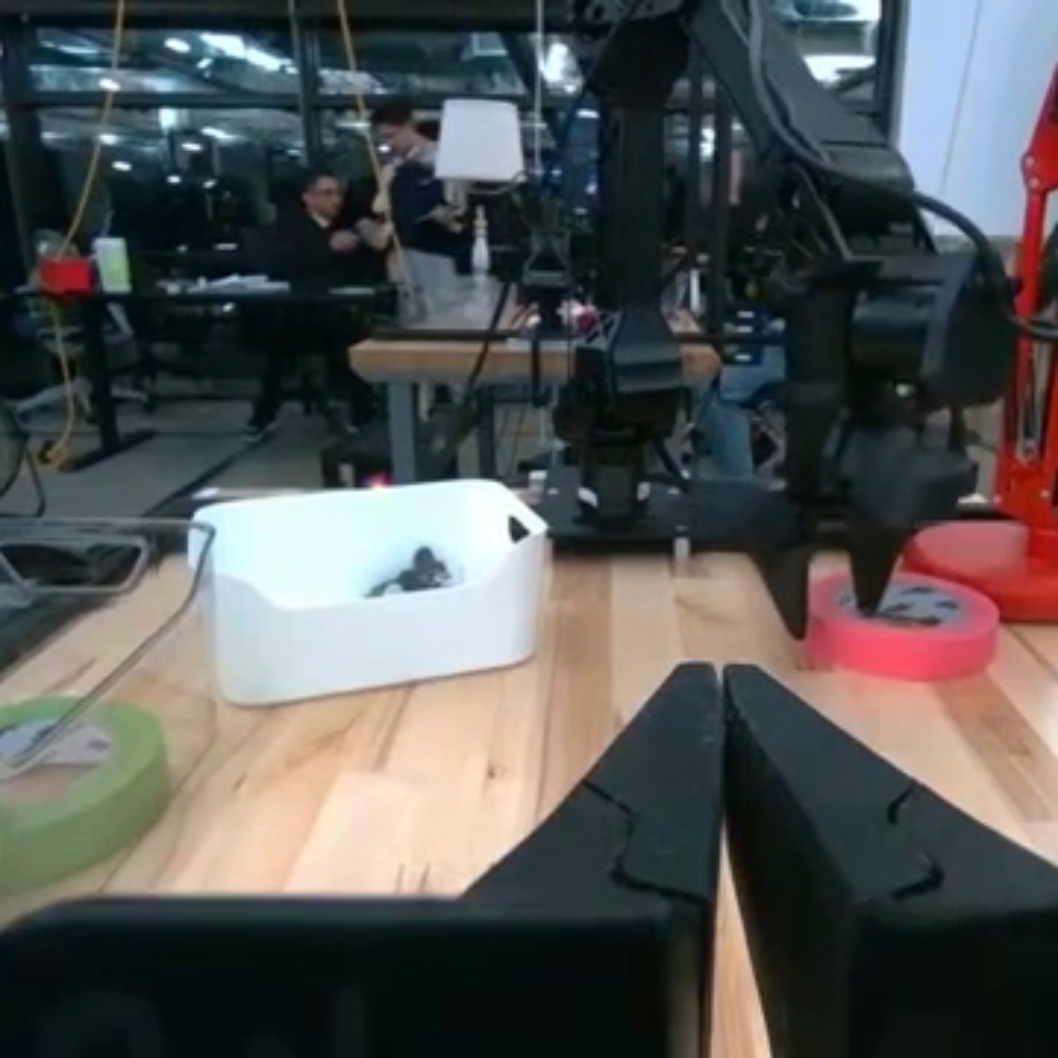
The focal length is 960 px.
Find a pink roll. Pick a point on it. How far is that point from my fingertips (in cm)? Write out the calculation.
Where the fingertips would meet: pixel (723, 705), depth ≈ 11.0 cm
Pink roll: pixel (906, 624), depth ≈ 56.9 cm
Ahead = object depth − fingertip depth = 56.9 − 11.0 = 45.9 cm
Right of the fingertips ≈ 15.2 cm
Down from the fingertips ≈ 3.2 cm
Straight-line distance = √(ahead² + right² + down²) = √(45.9² + 15.2² + 3.2²) = 48.5 cm
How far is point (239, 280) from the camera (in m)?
3.988
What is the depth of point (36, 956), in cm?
3.5
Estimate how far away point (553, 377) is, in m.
2.013
